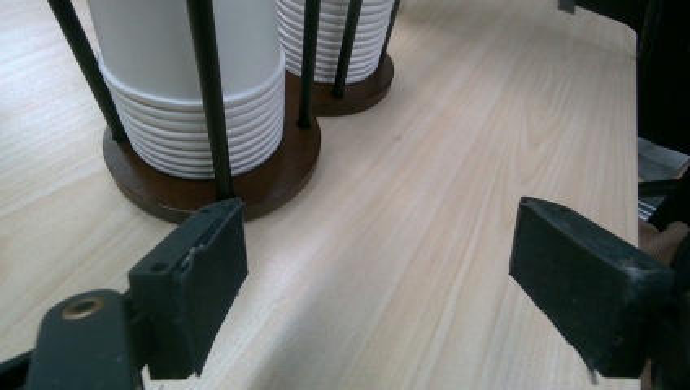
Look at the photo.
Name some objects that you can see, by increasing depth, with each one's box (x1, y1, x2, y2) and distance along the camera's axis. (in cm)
1. white paper cup stack: [90, 0, 285, 180], 12.2 cm
2. brown wooden cup holder: [49, 0, 399, 223], 16.8 cm
3. white paper cup stack: [277, 0, 394, 84], 23.1 cm

